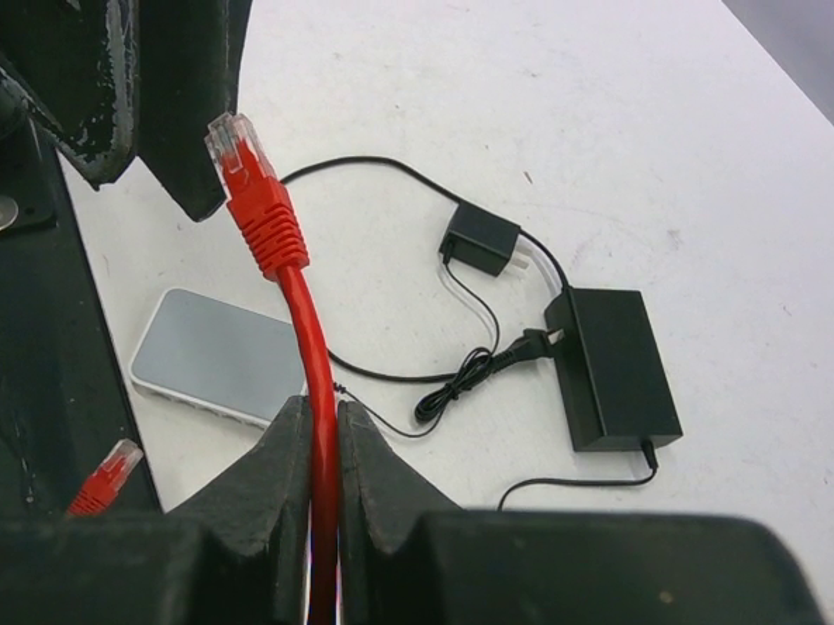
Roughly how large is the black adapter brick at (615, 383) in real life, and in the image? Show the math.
True size ≈ 10.8 cm
Opposite edges: (594, 290), (630, 449)
Size in pixels = √((630 - 594)² + (449 - 290)²) = 163 px
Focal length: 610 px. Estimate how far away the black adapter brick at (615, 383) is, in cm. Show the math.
Depth = focal length · true size / size in pixels = 610 · 10.8 / 163 = 40.4 cm
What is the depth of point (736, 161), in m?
0.55
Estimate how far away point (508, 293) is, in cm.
44.8
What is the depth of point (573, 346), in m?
0.41
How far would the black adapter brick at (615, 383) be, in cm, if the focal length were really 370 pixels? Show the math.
Depth = focal length · true size / size in pixels = 370 · 10.8 / 163 = 24.5 cm
